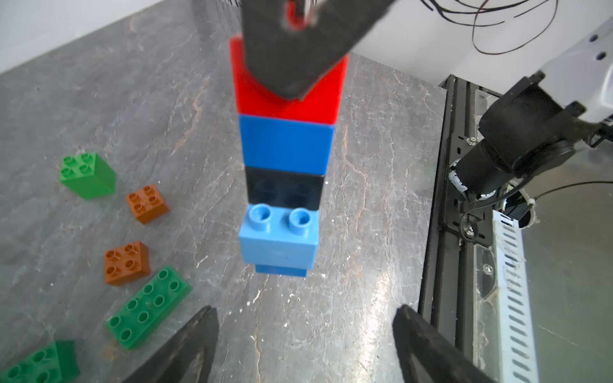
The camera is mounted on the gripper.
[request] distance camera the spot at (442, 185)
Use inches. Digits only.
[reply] 13.6
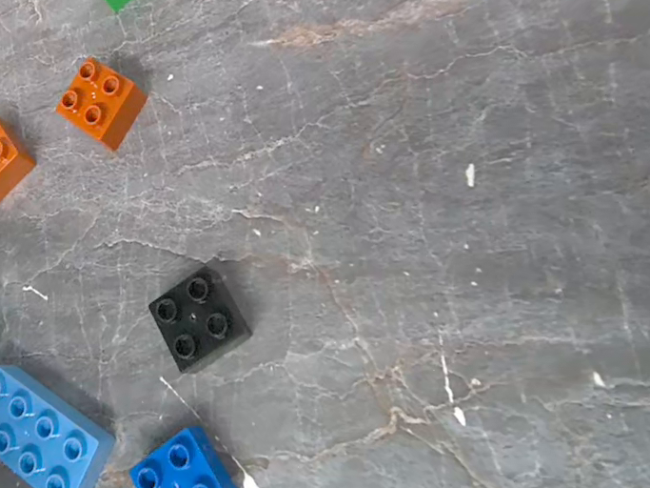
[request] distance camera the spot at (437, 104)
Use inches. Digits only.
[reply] 11.8
